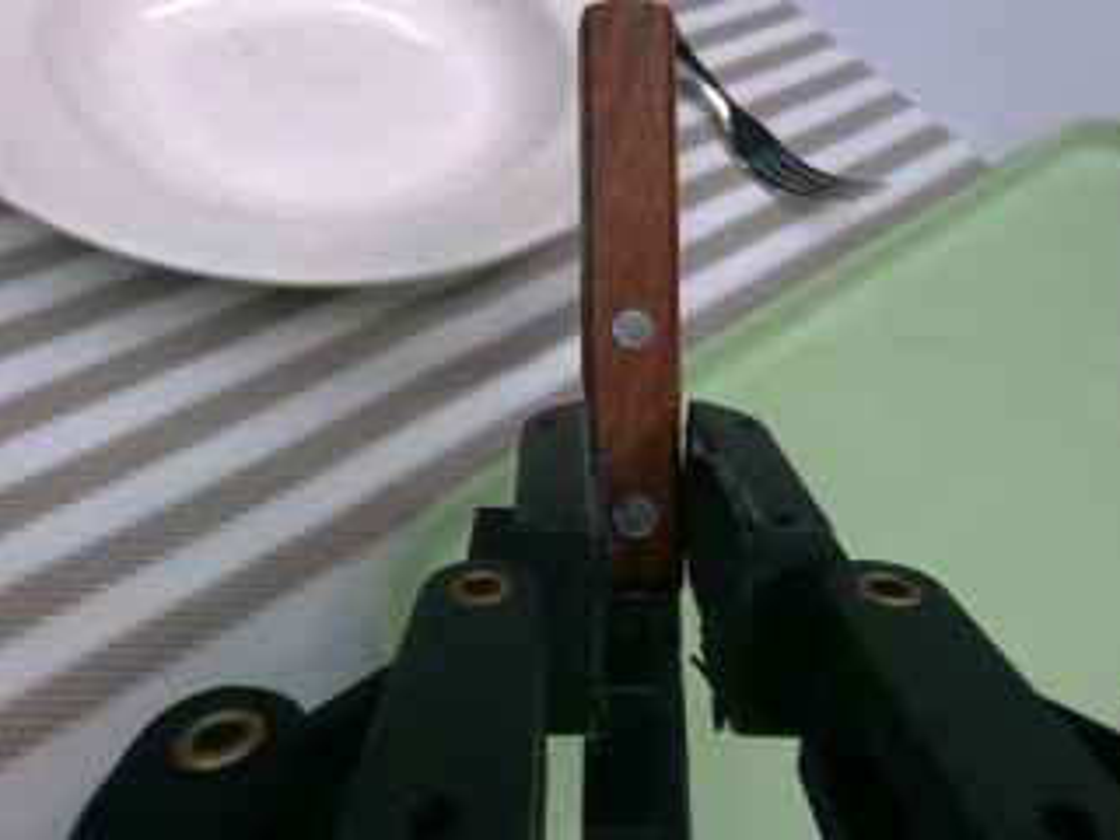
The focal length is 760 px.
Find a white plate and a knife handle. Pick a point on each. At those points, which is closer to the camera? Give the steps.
White plate: at (285, 141), depth: about 23.0 cm
Knife handle: at (628, 148), depth: about 10.0 cm
Compare the depths: 10.0 < 23.0
Closer: knife handle
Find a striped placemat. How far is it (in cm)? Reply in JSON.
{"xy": [145, 446], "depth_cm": 18.0}
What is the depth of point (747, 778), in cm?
16.5
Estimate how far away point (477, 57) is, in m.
0.264
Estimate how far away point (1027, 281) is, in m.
0.271
